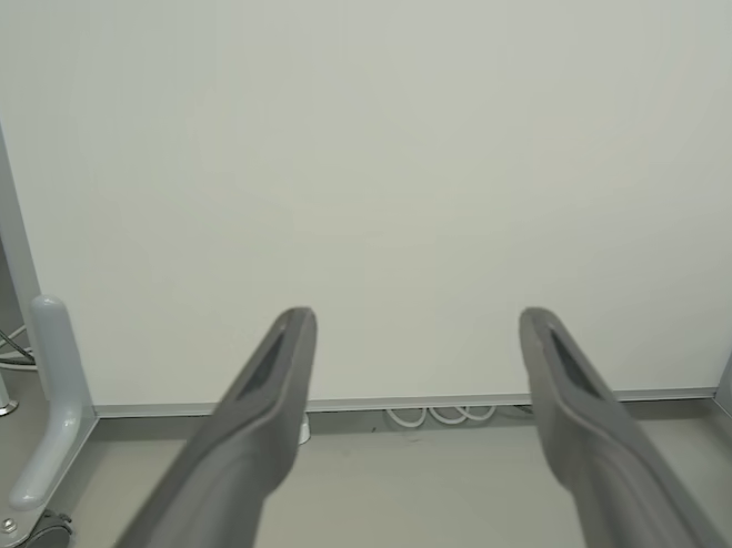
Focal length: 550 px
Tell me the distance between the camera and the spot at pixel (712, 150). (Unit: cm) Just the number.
61.8

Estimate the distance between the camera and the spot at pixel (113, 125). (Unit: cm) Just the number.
59.5

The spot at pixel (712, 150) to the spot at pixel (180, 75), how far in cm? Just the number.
60.7

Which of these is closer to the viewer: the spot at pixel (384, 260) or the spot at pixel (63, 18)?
spot at pixel (63, 18)

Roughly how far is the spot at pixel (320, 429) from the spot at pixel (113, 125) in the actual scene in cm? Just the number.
49.0

